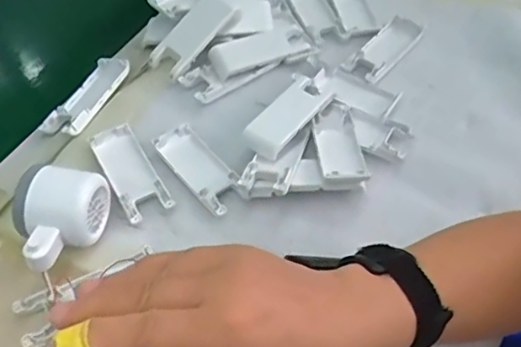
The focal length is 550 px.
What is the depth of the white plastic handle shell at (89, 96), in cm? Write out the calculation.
Endpoints: (120, 59), (53, 134)
True size ≈ 10.0 cm
Size in the image = √((120 − 53)² + (134 − 59)²) = 101 px
Depth = focal length × true size / size in the image = 550 × 10.0 / 101 = 54.5 cm
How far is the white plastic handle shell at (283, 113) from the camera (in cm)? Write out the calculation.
Endpoints: (312, 81), (249, 147)
True size ≈ 8.4 cm
Size in the image = √((312 − 249)² + (147 − 81)²) = 91 px
Depth = focal length × true size / size in the image = 550 × 8.4 / 91 = 50.8 cm
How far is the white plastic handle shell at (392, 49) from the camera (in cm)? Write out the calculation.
Endpoints: (365, 79), (419, 25)
True size ≈ 8.0 cm
Size in the image = √((419 − 365)² + (79 − 25)²) = 76 px
Depth = focal length × true size / size in the image = 550 × 8.0 / 76 = 57.9 cm
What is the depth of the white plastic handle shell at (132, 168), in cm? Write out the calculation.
Endpoints: (94, 135), (140, 222)
True size ≈ 8.7 cm
Size in the image = √((140 − 94)² + (222 − 135)²) = 98 px
Depth = focal length × true size / size in the image = 550 × 8.7 / 98 = 48.8 cm
